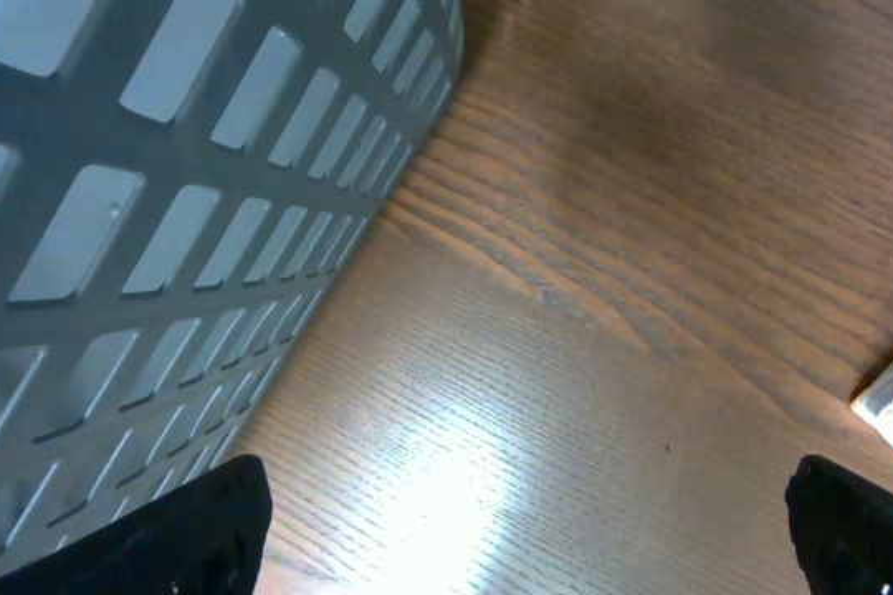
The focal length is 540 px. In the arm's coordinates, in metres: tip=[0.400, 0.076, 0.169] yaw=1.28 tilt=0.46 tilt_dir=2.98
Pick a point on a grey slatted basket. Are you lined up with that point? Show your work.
Grey slatted basket: pixel (212, 124)
Where the gripper would land: (542, 363)
Error right in the image ≈ -0.069 m
Error up in the image ≈ 0.071 m
Image right, in the arm's axes = (cos(yaw), sin(yaw)) = (cos(1.28), sin(1.28)) = (0.287, 0.958)
Image up, in the arm's axes = (-sin(yaw), cos(yaw)) = (-0.958, 0.287)
Move = error right · image right + error up · image up = -0.069 · (0.287, 0.958) + 0.071 · (-0.958, 0.287) = (-0.088, -0.046) m
Target = tip + move = (0.400, 0.076) + (-0.088, -0.046) = (0.312, 0.030) m
Distance to move = √((-0.088)² + (-0.046)²) = 0.099 m
Lined up (within 0.02 m)? 0.099 ≥ 0.02, so no
